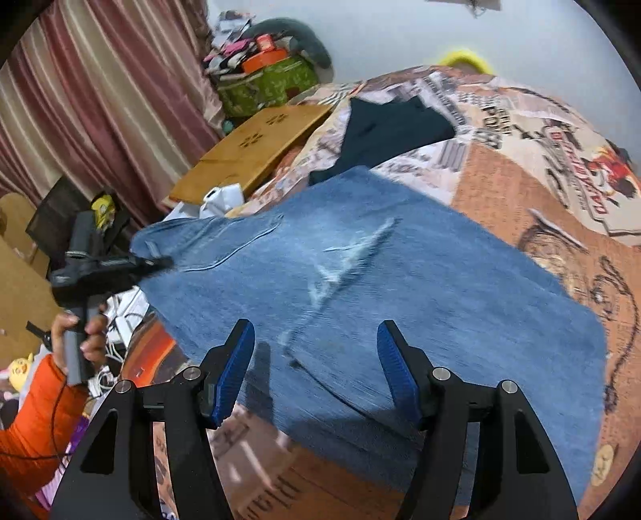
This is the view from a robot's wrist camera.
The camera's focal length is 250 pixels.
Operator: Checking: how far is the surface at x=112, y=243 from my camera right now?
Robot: 911 mm or so.
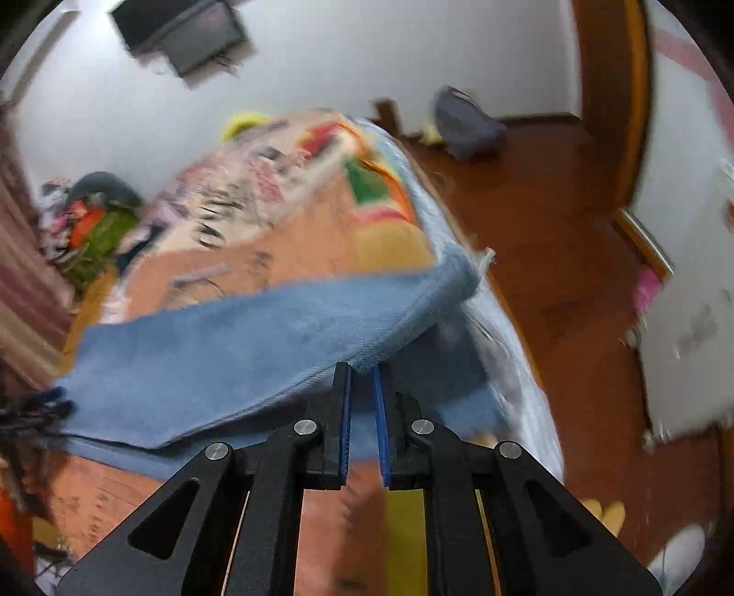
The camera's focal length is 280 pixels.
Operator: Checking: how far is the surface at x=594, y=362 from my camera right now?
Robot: 608 mm or so.
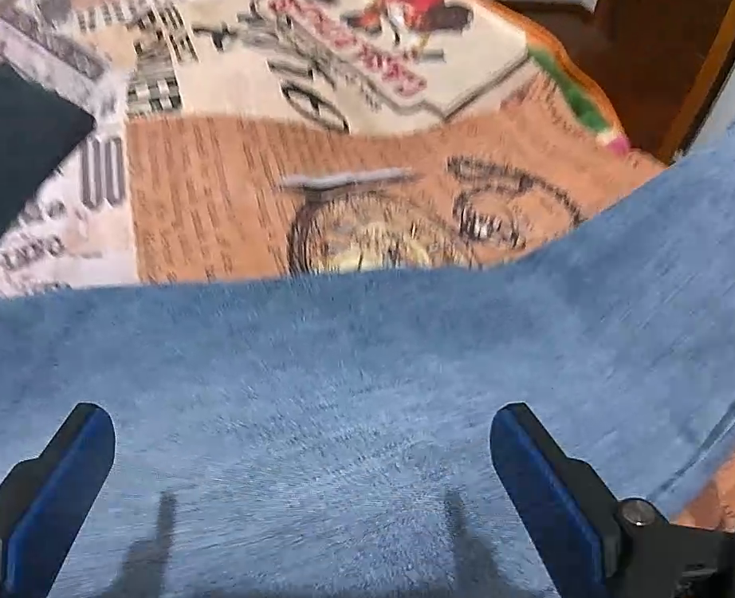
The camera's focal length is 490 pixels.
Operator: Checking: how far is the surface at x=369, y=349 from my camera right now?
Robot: 235 mm or so.
